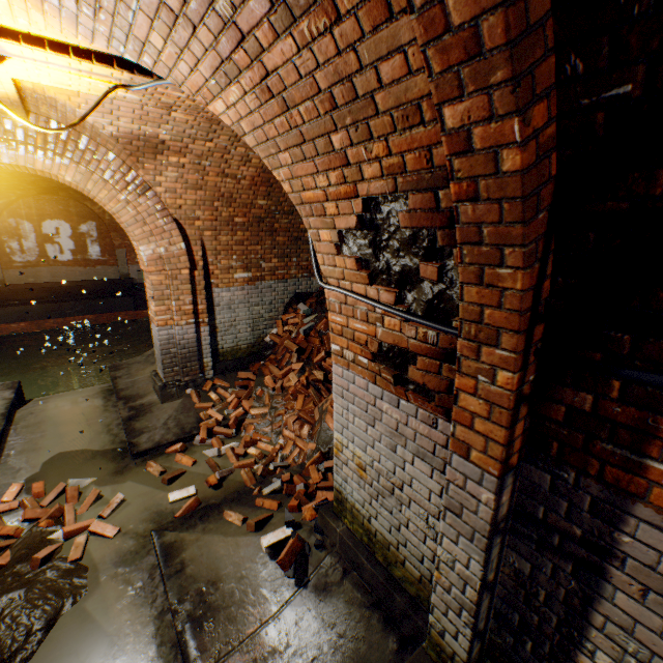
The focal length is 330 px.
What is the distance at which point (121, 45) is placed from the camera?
2309mm

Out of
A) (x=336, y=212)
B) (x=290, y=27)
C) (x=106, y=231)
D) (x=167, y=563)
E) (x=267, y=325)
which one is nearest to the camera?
(x=290, y=27)

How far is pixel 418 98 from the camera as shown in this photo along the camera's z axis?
4.46 ft

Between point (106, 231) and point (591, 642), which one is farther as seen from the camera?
point (106, 231)

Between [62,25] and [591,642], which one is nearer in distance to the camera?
[591,642]

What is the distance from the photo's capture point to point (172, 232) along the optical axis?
5.68 meters

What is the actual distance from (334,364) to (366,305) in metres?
0.73

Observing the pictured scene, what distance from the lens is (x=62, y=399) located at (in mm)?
6977

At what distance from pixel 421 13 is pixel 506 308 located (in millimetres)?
991

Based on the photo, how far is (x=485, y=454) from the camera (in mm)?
1562

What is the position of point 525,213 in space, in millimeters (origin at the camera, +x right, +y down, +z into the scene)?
(648, -392, 1106)

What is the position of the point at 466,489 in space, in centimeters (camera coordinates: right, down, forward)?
(69, 81, 169)

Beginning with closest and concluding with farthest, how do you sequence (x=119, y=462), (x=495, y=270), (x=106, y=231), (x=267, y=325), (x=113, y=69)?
1. (x=495, y=270)
2. (x=113, y=69)
3. (x=119, y=462)
4. (x=267, y=325)
5. (x=106, y=231)

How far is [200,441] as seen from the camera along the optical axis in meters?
5.42

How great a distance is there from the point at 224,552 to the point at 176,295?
424 cm

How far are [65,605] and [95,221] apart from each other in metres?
18.8

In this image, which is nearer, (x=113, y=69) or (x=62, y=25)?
(x=62, y=25)

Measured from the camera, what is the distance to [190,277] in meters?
6.05

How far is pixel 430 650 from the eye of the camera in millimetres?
2137

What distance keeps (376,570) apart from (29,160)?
653cm

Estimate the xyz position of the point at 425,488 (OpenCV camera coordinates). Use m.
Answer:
(0.63, 1.06, 2.23)

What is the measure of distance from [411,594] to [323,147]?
10.5 ft

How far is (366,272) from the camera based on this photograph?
7.07ft
